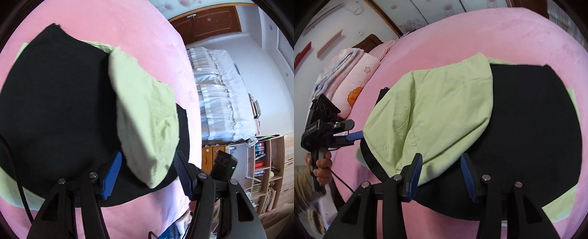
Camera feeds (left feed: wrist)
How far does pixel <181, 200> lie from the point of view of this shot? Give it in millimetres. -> 384 mm.
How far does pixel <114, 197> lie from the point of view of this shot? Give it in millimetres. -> 153 mm.
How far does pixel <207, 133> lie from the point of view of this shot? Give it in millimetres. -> 1168 mm.
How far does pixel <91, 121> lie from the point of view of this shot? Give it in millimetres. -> 149 mm.
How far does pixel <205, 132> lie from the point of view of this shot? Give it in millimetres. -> 1189 mm.
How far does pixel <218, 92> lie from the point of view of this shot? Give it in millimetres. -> 1157 mm.
